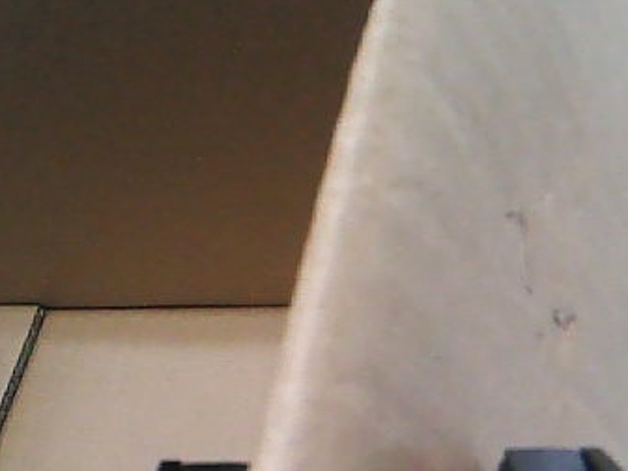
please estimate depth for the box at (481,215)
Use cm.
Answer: Approx. 11.8 cm
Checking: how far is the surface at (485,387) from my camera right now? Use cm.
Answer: Approx. 11.6 cm
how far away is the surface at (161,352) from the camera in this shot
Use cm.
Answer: Approx. 38.6 cm
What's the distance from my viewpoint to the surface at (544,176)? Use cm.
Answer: Approx. 13.9 cm
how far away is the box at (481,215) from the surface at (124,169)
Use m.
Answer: Approx. 0.202 m
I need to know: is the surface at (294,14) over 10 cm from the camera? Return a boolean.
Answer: True
